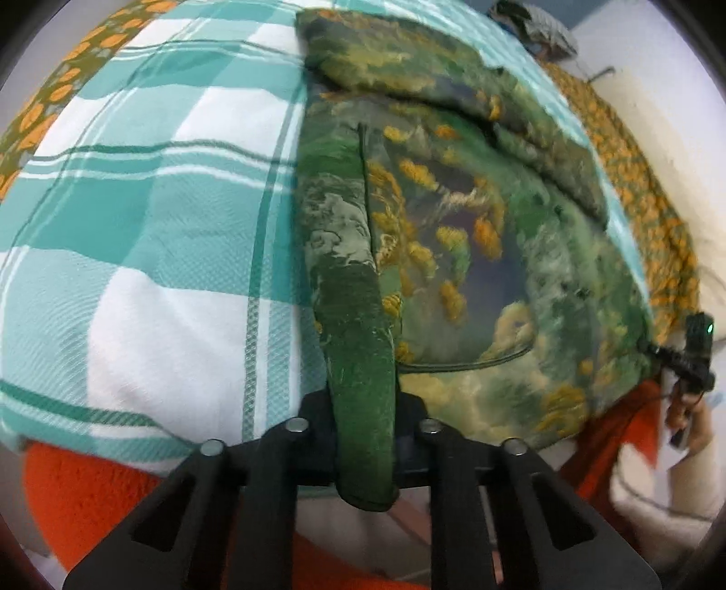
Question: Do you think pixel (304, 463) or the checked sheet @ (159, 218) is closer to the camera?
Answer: Pixel (304, 463) is closer.

